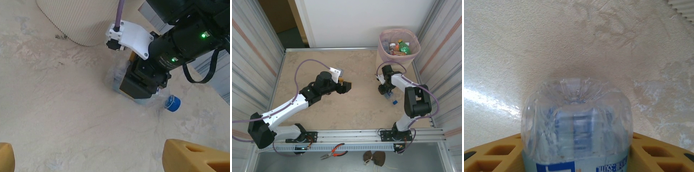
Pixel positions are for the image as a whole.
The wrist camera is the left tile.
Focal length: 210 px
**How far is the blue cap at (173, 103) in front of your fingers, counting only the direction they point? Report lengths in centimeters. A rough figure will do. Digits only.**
29

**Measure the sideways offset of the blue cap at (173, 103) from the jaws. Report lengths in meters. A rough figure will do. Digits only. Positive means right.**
+0.18

